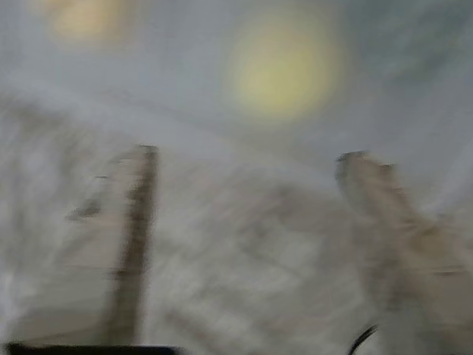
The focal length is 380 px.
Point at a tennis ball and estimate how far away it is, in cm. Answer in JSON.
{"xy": [282, 67], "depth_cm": 25.9}
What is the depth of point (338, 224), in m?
0.318
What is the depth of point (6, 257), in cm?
45.9
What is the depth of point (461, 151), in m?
0.263
